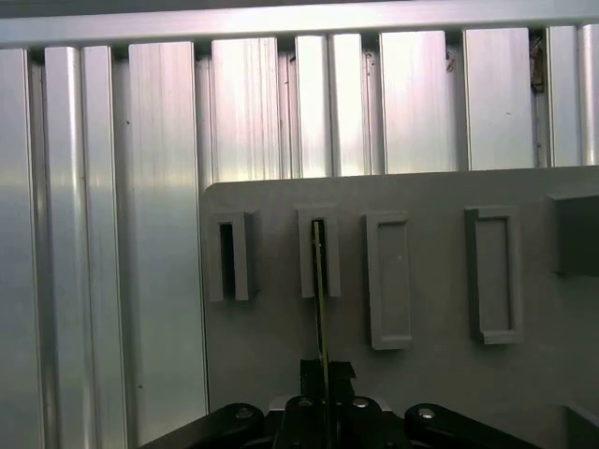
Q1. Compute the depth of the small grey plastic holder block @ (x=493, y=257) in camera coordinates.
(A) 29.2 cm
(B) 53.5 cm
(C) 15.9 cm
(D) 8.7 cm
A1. C

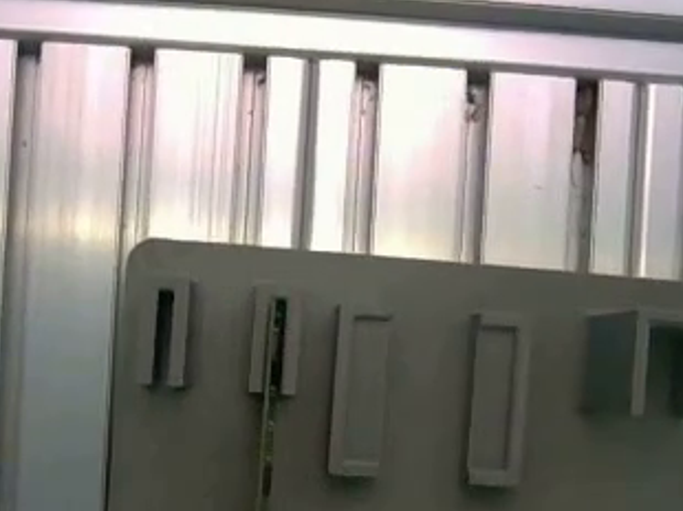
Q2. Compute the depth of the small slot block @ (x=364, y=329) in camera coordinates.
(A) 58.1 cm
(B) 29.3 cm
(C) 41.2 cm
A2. B

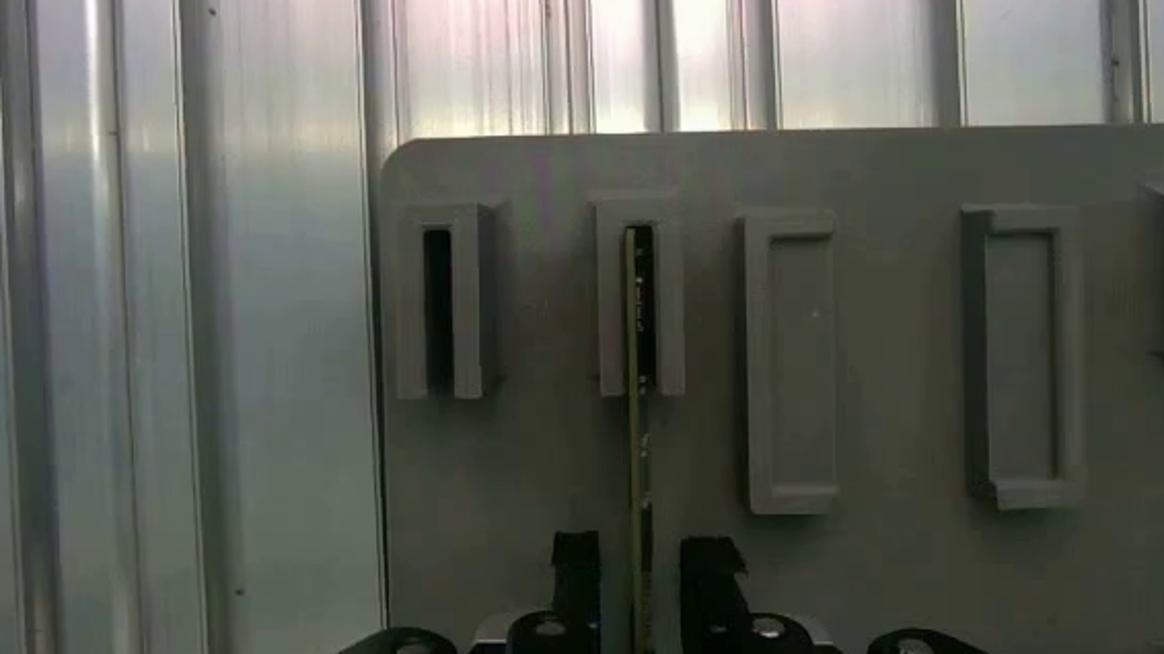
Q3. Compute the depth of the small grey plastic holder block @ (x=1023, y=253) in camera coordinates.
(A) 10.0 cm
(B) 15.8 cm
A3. B

